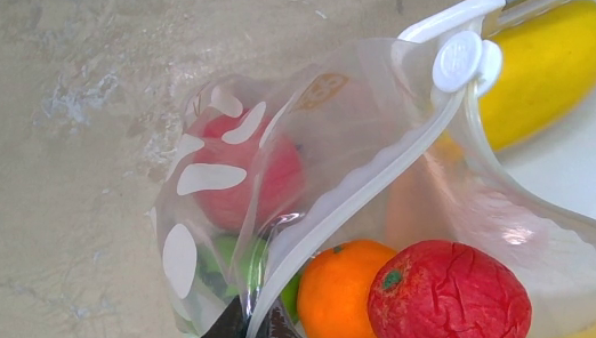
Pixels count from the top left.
distance from camera to the spot at 127,134 = 374 millimeters
distance from camera to the spot at 89,274 = 376 millimeters
distance from camera to the spot at 574,97 = 289 millimeters
distance from camera to the spot at 586,9 = 290 millimeters
distance from camera to the spot at 29,118 = 385 millimeters
